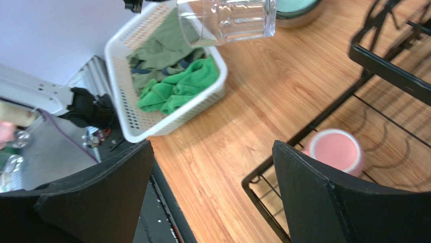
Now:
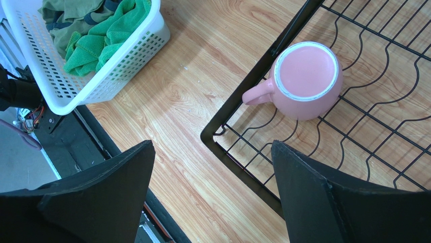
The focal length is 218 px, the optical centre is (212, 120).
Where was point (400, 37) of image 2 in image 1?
[421, 132]
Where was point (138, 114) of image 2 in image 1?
[187, 151]
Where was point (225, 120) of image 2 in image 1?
[261, 172]
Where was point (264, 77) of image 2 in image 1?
[300, 143]
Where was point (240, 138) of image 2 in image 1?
[272, 190]
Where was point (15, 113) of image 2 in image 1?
[85, 130]
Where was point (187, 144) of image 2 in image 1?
[224, 185]
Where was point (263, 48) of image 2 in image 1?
[301, 117]
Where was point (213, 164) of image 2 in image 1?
[245, 207]
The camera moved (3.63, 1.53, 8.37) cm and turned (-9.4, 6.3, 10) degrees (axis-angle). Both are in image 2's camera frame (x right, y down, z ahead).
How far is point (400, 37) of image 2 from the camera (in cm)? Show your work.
In image 1: (421, 132)
Lens distortion: small
Without the rotation = (421, 132) rotated by (9.4, -6.3, -10) degrees = (378, 65)
Shift in y = 65 - 37 = 28 px
Pixels from centre = 65 - 120 = -55 px
Depth = (focal length * move down - pixels from centre * move ahead) / shift = (218 * 1.53 - (-55) * 8.37) / 28 = (333.54 - (-460.35)) / 28 = 793.89 / 28 = 28.4 cm
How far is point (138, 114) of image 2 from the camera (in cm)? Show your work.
In image 1: (187, 151)
Lens distortion: small
Without the rotation = (187, 151) rotated by (9.4, -6.3, -10) degrees = (166, 121)
Shift in x = 166 - 138 = 28 px
Pixels from centre = 166 - 212 = -46 px
Depth = (focal length * move right - pixels from centre * move ahead) / shift = (218 * 3.63 - (-46) * 8.37) / 28 = (791.34 - (-385.02)) / 28 = 1176.36 / 28 = 42.0 cm
